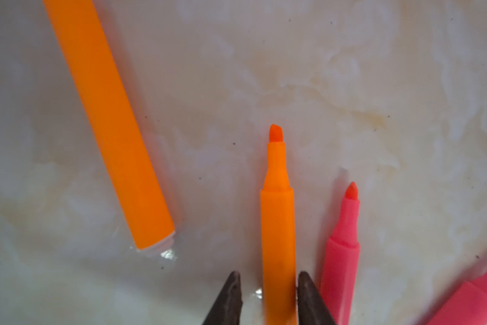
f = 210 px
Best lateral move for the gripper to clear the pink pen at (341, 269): left.
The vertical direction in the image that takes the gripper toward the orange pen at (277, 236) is up.
